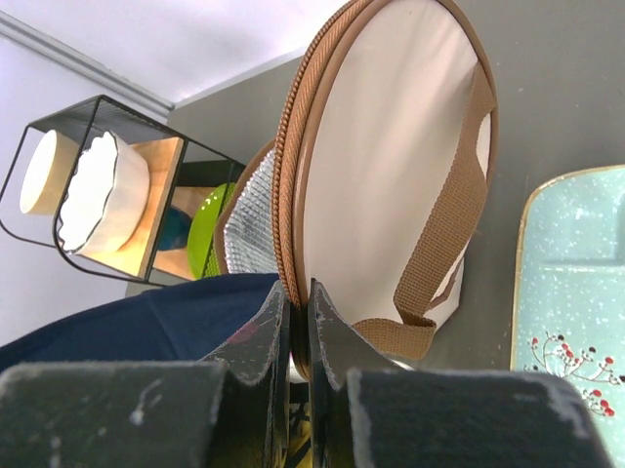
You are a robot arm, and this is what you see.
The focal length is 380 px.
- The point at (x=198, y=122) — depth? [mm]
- 742 mm
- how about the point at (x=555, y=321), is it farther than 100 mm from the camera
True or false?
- true
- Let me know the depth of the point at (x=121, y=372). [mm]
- 33 mm
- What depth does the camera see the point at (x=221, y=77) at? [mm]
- 739 mm
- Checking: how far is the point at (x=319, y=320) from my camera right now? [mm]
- 102 mm
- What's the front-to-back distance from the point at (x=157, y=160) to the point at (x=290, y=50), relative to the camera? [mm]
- 201 mm
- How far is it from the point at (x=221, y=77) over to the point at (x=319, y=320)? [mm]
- 740 mm
